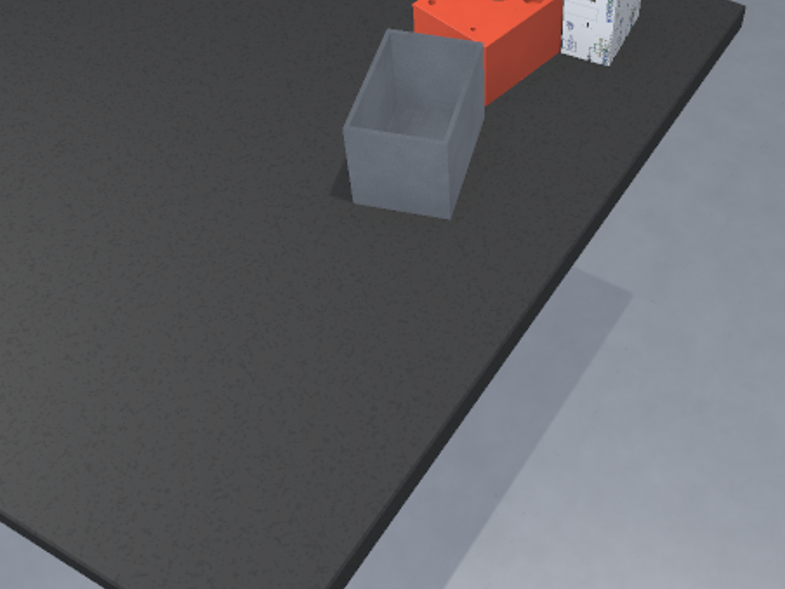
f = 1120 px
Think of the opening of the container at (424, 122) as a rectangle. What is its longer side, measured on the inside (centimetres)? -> 12.1
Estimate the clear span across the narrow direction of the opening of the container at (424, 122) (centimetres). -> 7.8
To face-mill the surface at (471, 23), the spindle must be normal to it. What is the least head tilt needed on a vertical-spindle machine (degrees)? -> 0
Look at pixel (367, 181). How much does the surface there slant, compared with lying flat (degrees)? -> 90
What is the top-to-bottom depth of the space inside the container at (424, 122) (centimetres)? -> 8.4
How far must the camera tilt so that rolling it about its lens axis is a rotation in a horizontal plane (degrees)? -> 38
